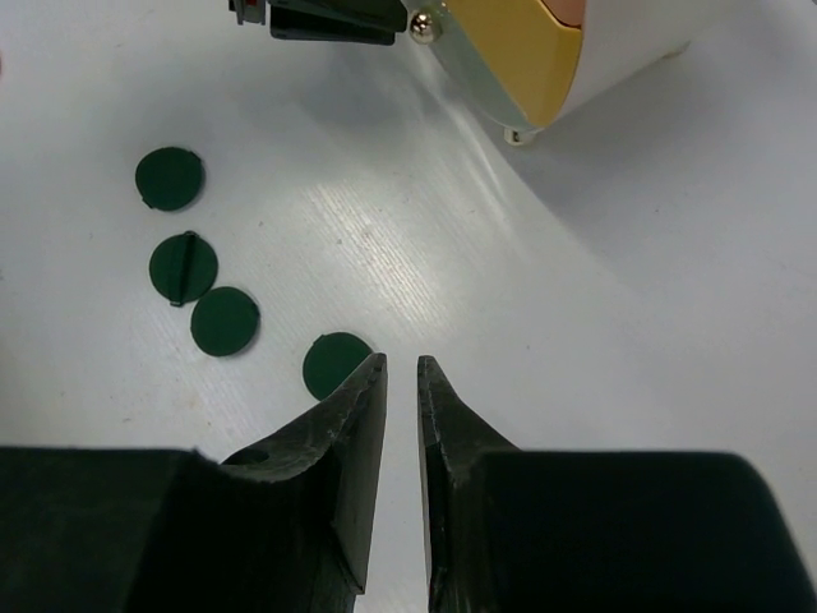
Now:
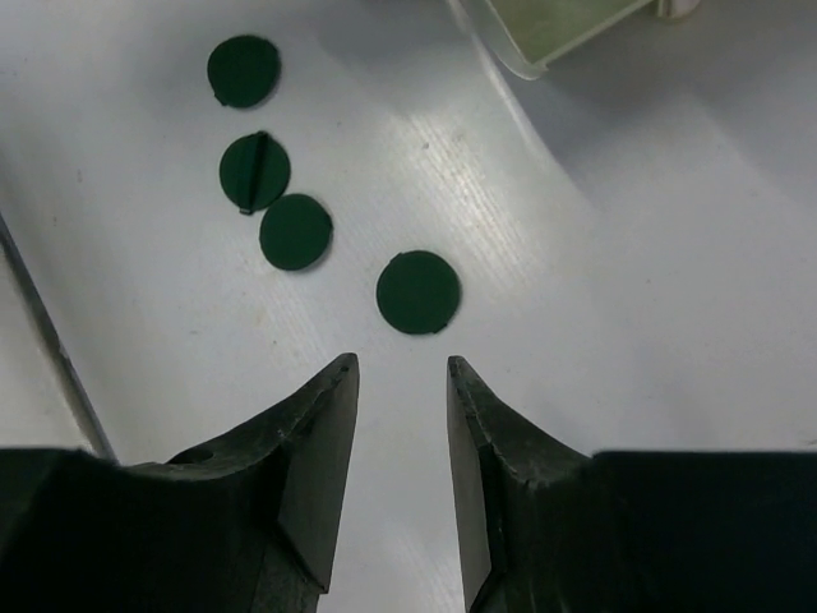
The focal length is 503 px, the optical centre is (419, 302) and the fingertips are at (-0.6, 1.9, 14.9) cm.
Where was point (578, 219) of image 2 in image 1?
[471, 298]
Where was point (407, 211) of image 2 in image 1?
[326, 298]
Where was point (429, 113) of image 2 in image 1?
[340, 213]
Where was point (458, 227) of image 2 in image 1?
[372, 311]
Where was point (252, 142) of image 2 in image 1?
[181, 241]
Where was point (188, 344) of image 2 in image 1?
[121, 431]
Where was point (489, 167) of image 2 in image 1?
[394, 259]
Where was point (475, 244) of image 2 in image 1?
[386, 324]
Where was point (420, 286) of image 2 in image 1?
[342, 363]
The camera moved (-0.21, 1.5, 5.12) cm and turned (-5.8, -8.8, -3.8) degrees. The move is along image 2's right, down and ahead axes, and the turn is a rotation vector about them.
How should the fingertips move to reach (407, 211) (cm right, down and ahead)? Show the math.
In image 1: (326, 298)
Lens distortion: small
Corrected for the turn = (326, 298) rotated by (5.8, 8.8, 3.8) degrees = (406, 244)
Disparity in y = 244 - 211 = 33 px
Pixels from centre = 244 - 302 = -58 px
Depth = (focal length × move down - pixels from centre × move ahead) / disparity = (503 × 1.5 - (-58) × 5.12) / 33 = (754.5 - (-296.96)) / 33 = 1051.46 / 33 = 31.9 cm
Right of the camera = (x - centre x) × depth / focal length = (407 - 419) × 31.9 / 503 = -0.8 cm
Down from the camera = (y - centre y) × depth / focal length = (211 - 302) × 31.9 / 503 = -5.8 cm
Offset = (right, down, depth) - fingertips = (-0.8, -5.8, 31.9) - (-0.6, 1.9, 14.9) = (-0.2, -7.7, 17.0) cm
Between the fingers? no
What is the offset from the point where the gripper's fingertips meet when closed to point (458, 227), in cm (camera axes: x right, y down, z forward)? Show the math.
In image 1: (372, 311)
Lens distortion: small
Corrected for the turn = (372, 311) rotated by (5.8, 8.8, 3.8) degrees = (451, 259)
Disparity in y = 259 - 227 = 32 px
Pixels from centre = 259 - 302 = -43 px
Depth = (focal length × move down - pixels from centre × move ahead) / disparity = (503 × 1.5 - (-43) × 5.12) / 32 = (754.5 - (-220.16)) / 32 = 974.66 / 32 = 30.5 cm
Right of the camera = (x - centre x) × depth / focal length = (458 - 419) × 30.5 / 503 = 2.4 cm
Down from the camera = (y - centre y) × depth / focal length = (227 - 302) × 30.5 / 503 = -4.5 cm
Offset = (right, down, depth) - fingertips = (2.4, -4.5, 30.5) - (-0.6, 1.9, 14.9) = (3.0, -6.4, 15.6) cm
Between the fingers? no
